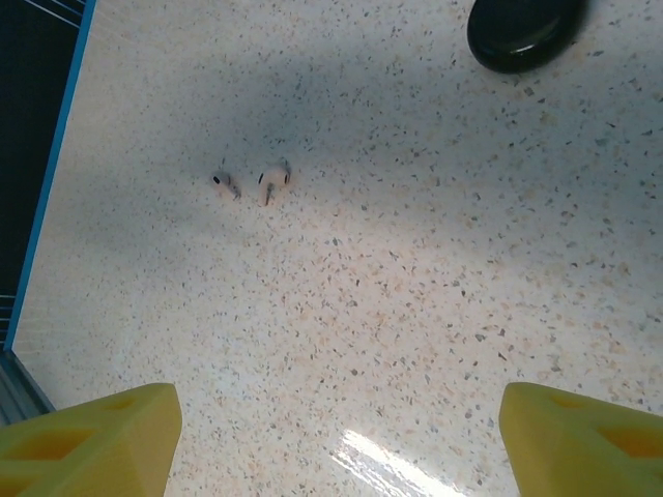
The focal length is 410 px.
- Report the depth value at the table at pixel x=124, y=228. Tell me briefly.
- The table at pixel x=124, y=228 sits about 40.9 cm away.
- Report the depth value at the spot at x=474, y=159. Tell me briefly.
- The spot at x=474, y=159 sits about 19.4 cm away.
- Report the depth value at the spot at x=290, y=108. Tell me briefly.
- The spot at x=290, y=108 sits about 28.1 cm away.
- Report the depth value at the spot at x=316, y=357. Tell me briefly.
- The spot at x=316, y=357 sits about 23.5 cm away.
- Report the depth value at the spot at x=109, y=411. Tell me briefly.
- The spot at x=109, y=411 sits about 7.6 cm away.
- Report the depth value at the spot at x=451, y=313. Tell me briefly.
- The spot at x=451, y=313 sits about 19.1 cm away.
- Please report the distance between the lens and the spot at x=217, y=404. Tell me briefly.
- Its depth is about 28.3 cm.
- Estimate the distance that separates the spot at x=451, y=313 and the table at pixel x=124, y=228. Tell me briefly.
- approx 34.9 cm
